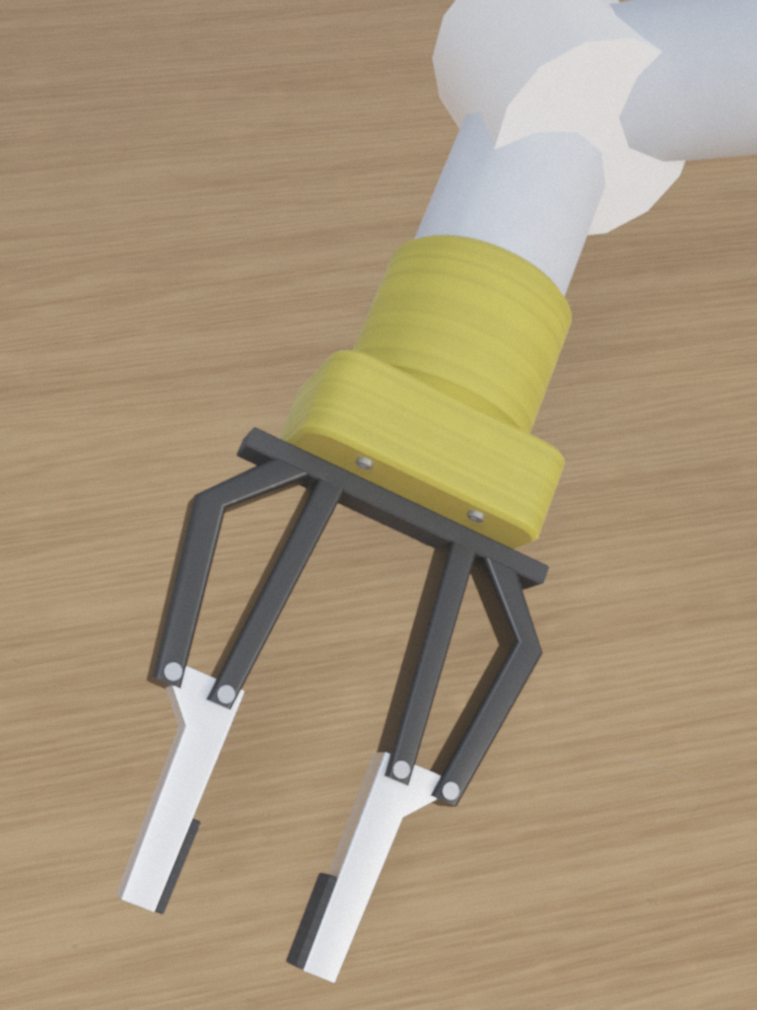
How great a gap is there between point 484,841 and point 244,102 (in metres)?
0.619

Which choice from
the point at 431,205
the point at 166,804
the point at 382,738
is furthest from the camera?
the point at 431,205

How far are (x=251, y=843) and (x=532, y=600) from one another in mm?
166

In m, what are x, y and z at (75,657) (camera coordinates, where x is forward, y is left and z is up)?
(0.569, 0.122, -0.061)

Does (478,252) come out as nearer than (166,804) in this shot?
No

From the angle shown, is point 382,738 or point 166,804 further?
point 382,738

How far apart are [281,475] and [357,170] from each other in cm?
54.4

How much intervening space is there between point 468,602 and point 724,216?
0.372m

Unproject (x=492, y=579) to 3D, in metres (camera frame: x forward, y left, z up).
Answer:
(0.398, -0.032, -0.021)

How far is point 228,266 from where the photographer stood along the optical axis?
2.622 feet

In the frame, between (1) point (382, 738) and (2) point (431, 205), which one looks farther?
(2) point (431, 205)

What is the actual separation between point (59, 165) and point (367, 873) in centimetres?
63.5

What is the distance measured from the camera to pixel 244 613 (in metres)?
0.385

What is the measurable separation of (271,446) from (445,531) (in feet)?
0.178

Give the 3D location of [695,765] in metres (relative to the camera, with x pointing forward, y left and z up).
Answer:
(0.529, -0.118, -0.097)

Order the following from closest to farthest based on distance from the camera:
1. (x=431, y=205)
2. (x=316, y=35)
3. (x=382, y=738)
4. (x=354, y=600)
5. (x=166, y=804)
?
(x=166, y=804) → (x=382, y=738) → (x=431, y=205) → (x=354, y=600) → (x=316, y=35)

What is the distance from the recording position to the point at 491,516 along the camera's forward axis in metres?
0.382

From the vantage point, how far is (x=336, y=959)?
1.203 ft

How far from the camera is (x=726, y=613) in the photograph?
591 millimetres

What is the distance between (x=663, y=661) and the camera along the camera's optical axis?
570mm

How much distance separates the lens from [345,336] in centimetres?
74.6

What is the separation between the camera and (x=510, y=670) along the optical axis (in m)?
0.394

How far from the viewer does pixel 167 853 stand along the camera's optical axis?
0.359 meters
